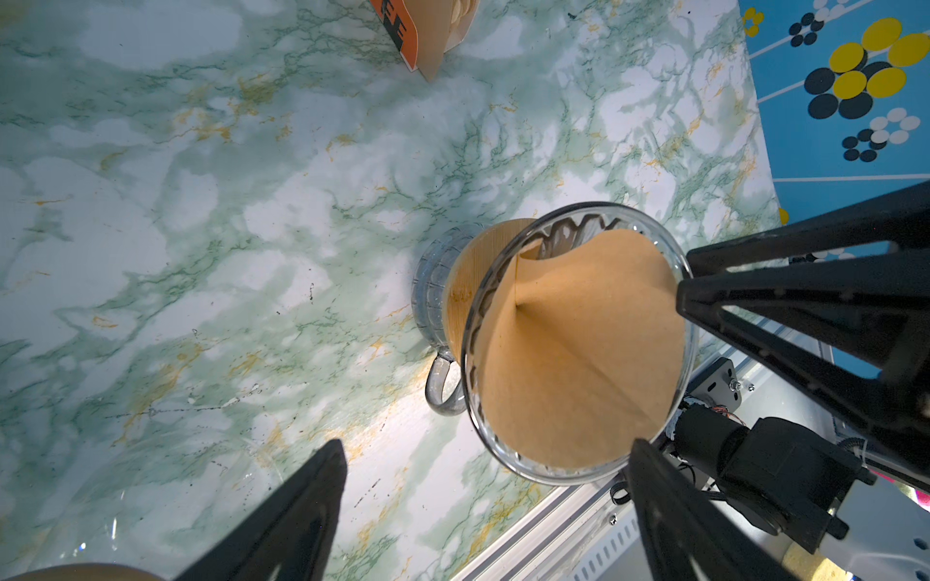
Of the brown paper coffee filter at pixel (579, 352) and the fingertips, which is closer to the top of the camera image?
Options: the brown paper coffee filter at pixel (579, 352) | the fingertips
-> the brown paper coffee filter at pixel (579, 352)
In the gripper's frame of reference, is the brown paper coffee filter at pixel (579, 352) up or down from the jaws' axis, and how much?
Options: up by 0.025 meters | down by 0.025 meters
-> down by 0.025 meters
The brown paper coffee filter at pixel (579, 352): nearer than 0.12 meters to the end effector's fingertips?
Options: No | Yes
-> Yes
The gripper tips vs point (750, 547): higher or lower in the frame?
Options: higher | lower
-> higher
